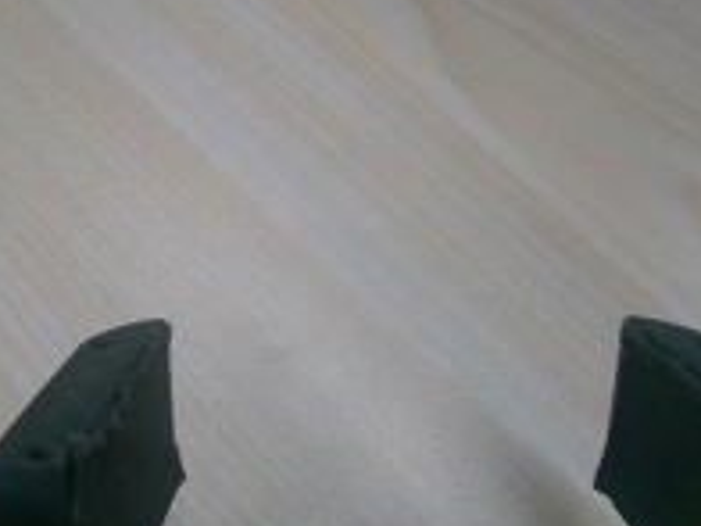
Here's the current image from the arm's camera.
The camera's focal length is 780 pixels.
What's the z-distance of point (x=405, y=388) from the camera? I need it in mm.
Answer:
132 mm.
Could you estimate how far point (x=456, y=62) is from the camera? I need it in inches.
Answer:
6.9 in.
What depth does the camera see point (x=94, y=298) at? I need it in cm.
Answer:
14.1 cm.
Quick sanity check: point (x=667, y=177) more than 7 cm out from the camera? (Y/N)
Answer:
Y.
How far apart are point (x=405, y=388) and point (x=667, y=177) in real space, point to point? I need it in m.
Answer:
0.071 m.
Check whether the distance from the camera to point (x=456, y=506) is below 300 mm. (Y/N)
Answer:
Y.
